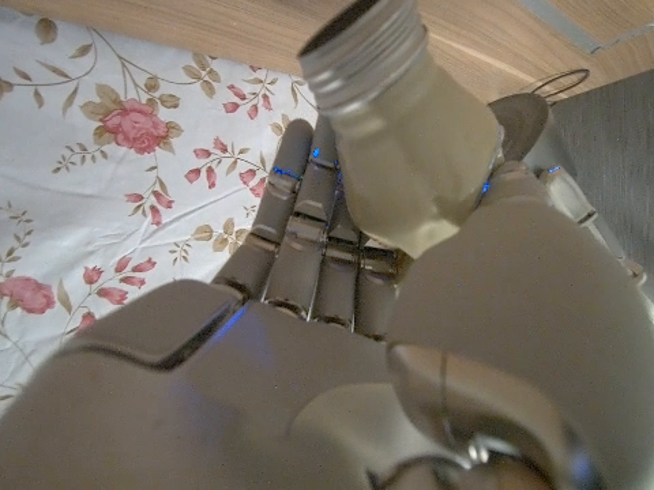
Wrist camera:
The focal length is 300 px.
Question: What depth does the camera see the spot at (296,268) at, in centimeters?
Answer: 10.0 cm.

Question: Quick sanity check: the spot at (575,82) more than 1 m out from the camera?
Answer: No.

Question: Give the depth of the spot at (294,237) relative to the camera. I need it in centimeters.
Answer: 10.6 cm.

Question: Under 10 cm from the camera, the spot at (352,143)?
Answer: Yes.

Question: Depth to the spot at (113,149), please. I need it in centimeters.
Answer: 33.7 cm.

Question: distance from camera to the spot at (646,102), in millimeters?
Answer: 1261 mm.

